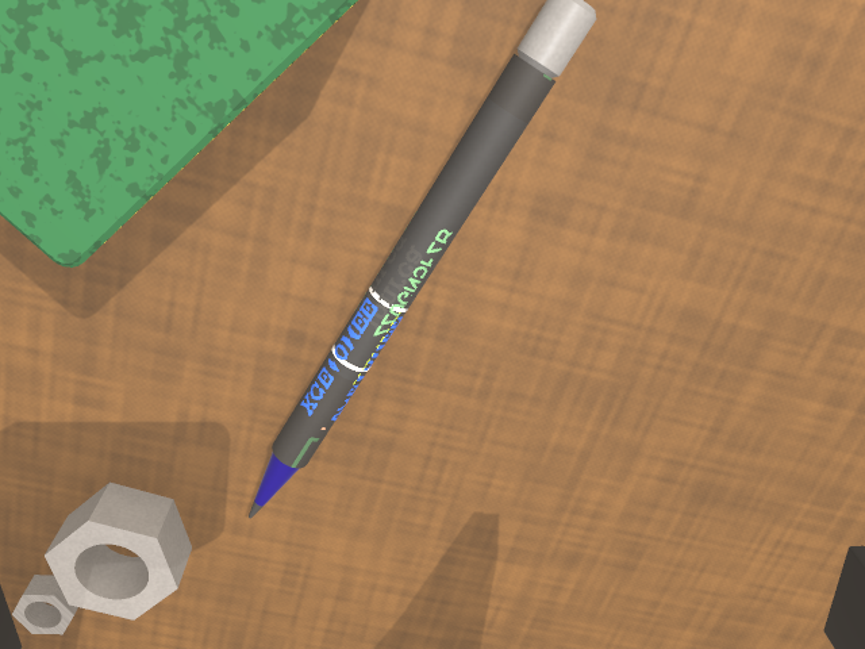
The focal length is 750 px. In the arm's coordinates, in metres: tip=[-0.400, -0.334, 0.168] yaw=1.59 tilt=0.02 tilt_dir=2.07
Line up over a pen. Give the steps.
Pen: at (430, 233)
Spot straight below the gripper: (409, 310)
Error right in the picture ≈ 0.004 m
Error up in the picture ≈ 0.020 m
Picture right, in the arm's axes = (cos(yaw), sin(yaw)) = (cos(1.59), sin(1.59)) = (-0.019, 1.000)
Picture up, in the arm's axes = (-sin(yaw), cos(yaw)) = (-1.000, -0.019)
Move = error right · picture right + error up · picture up = 0.004 · (-0.019, 1.000) + 0.020 · (-1.000, -0.019) = (-0.020, 0.004) m
New position = tip + move = (-0.400, -0.334) + (-0.020, 0.004) = (-0.420, -0.330) m
Length of the move = √((-0.020)² + 0.004²) = 0.02040 m
Lined up before moving (within 0.02 m)? 0.02040 ≥ 0.02, so no
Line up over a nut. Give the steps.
Nut: at (111, 569)
Spot straight below the gripper: (409, 310)
Error right in the picture ≈ -0.072 m
Error up in the picture ≈ -0.063 m
Picture right, in the arm's axes = (cos(yaw), sin(yaw)) = (cos(1.59), sin(1.59)) = (-0.019, 1.000)
Picture up, in the arm's axes = (-sin(yaw), cos(yaw)) = (-1.000, -0.019)
Move = error right · picture right + error up · picture up = -0.072 · (-0.019, 1.000) + (-0.063) · (-1.000, -0.019) = (0.064, -0.071) m
New position = tip + move = (-0.400, -0.334) + (0.064, -0.071) = (-0.336, -0.405) m
Length of the move = √(0.064² + (-0.071)²) = 0.096 m
Lined up before moving (within 0.02 m)? 0.096 ≥ 0.02, so no
